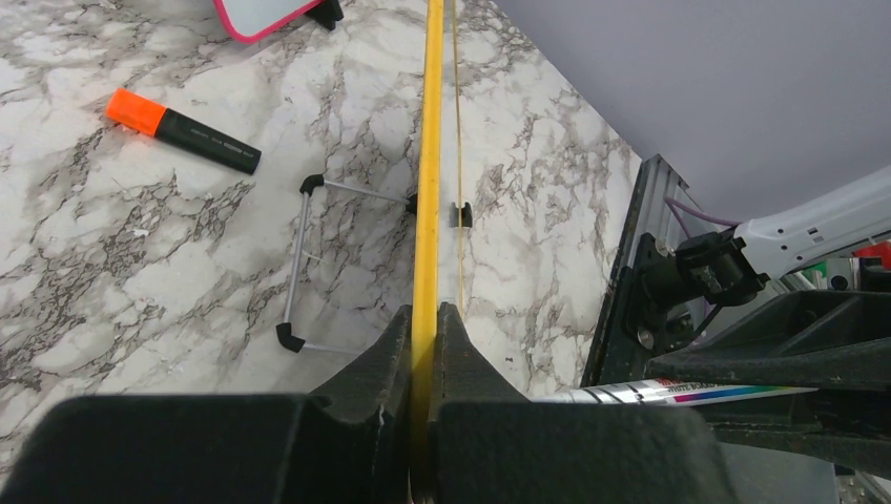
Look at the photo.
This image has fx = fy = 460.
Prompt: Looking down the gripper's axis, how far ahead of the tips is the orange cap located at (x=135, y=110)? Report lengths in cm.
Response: 21.2

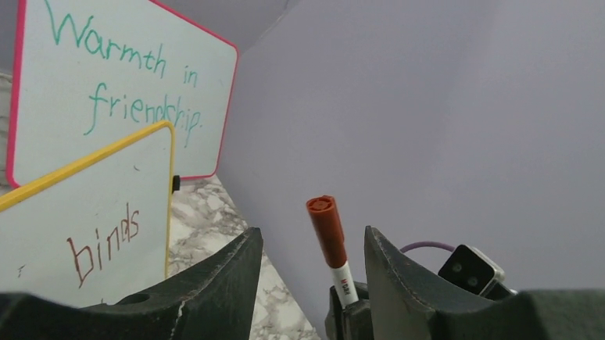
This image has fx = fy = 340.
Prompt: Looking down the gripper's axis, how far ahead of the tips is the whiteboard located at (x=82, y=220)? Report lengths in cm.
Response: 6.4

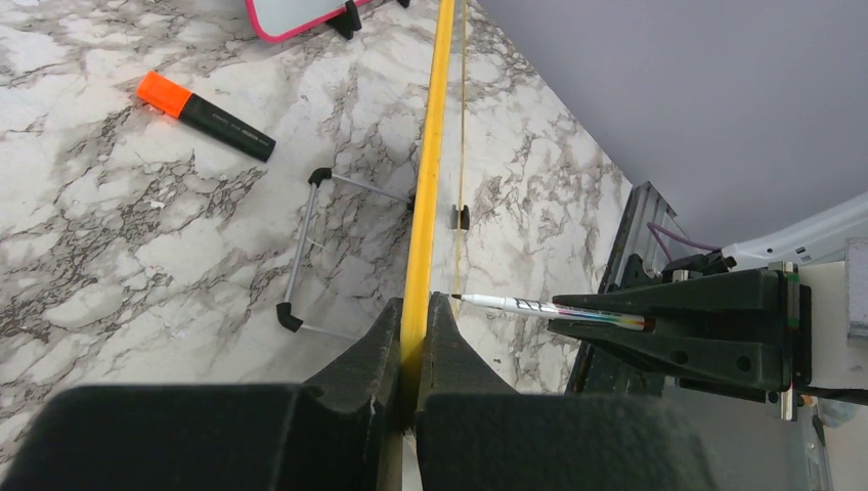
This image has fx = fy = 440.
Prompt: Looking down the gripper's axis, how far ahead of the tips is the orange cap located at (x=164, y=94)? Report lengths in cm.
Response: 23.0

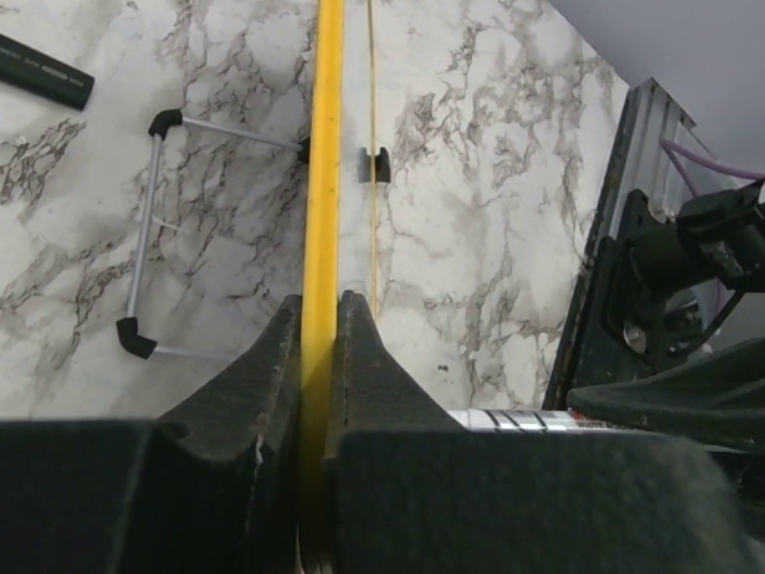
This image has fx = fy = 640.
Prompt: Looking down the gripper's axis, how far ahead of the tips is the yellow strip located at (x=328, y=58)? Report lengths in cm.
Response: 3.9

